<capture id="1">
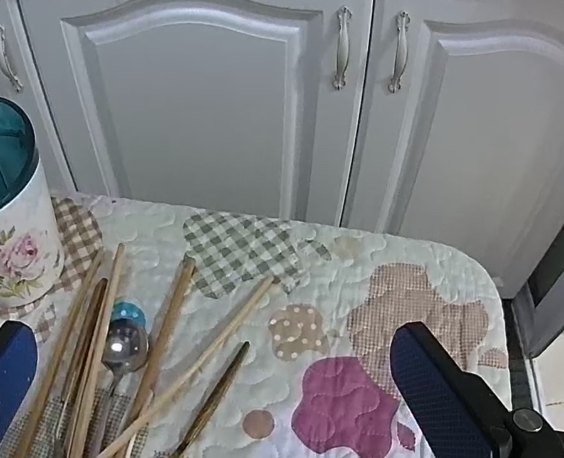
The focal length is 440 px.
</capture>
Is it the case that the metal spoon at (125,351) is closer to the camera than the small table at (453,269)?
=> Yes.
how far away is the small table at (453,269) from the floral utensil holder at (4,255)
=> 37.0 centimeters.
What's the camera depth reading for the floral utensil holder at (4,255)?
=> 27.3 centimeters.
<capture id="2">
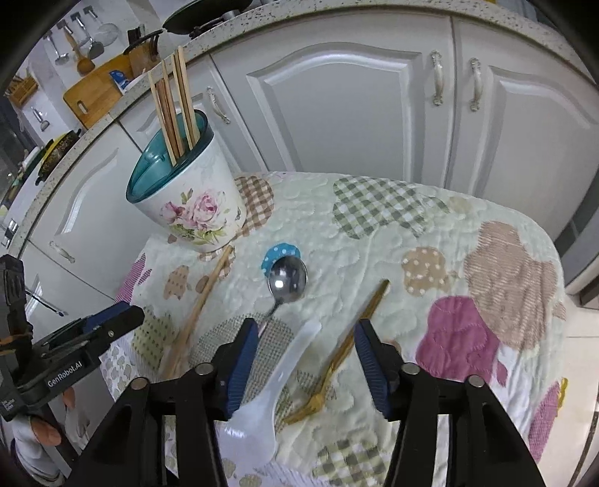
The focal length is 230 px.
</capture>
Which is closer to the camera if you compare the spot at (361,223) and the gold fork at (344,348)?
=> The gold fork at (344,348).
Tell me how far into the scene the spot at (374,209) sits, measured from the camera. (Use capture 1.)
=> 69.4 centimeters.
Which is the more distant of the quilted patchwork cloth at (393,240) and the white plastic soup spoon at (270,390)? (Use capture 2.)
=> The quilted patchwork cloth.
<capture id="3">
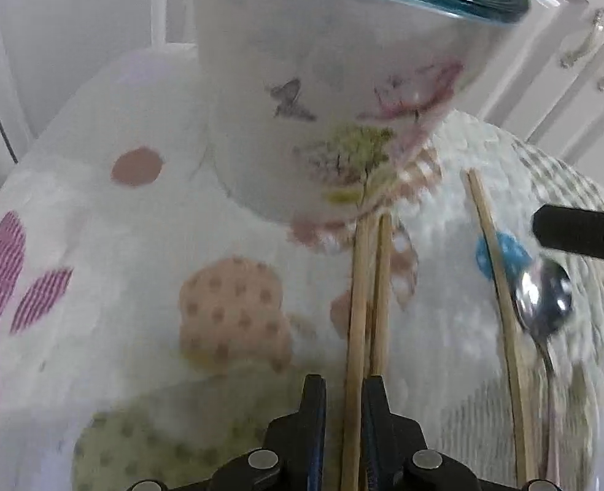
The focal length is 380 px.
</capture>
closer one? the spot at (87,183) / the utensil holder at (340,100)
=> The utensil holder at (340,100).
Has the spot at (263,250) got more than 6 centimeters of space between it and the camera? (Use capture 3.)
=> Yes.
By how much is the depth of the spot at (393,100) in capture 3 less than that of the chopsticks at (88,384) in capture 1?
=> 17.3 centimeters.
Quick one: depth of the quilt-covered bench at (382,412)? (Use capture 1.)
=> 28.6 centimeters.
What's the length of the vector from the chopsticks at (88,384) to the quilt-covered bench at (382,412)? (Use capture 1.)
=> 20.8 centimeters.
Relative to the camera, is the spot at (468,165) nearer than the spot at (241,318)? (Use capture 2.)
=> No.
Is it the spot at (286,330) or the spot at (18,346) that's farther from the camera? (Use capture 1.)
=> The spot at (286,330).
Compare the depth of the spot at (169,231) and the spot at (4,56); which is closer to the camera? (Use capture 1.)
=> The spot at (169,231).
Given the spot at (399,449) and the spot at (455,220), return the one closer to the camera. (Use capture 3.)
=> The spot at (399,449).
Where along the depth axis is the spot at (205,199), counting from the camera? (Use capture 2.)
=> 20.7 centimeters.
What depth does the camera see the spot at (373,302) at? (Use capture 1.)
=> 34.9 centimeters.
